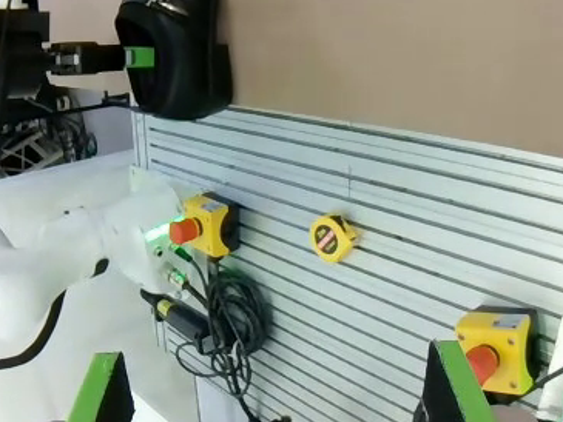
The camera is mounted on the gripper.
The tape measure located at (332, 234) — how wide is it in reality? Just about 59 millimetres.
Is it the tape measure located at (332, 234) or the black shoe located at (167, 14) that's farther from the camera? That's the tape measure.
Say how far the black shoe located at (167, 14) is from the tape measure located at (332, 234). They're about 341 millimetres apart.
